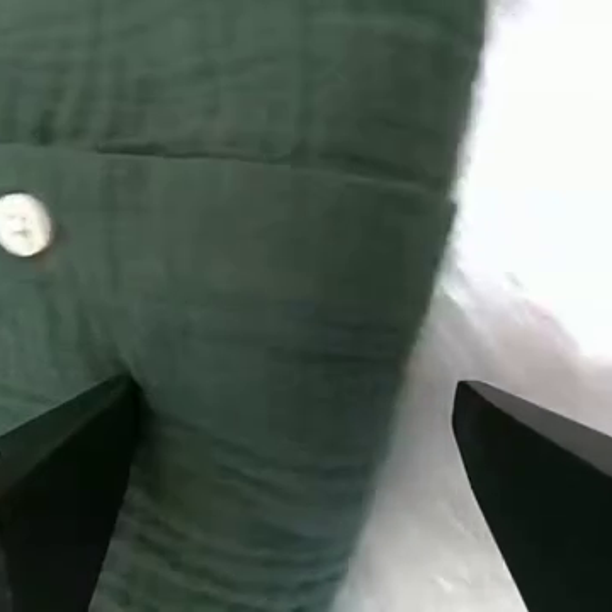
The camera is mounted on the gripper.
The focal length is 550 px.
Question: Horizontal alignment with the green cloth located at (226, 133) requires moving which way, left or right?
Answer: left

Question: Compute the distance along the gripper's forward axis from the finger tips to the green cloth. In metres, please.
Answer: about 0.006 m

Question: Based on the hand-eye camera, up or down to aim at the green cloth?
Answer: up

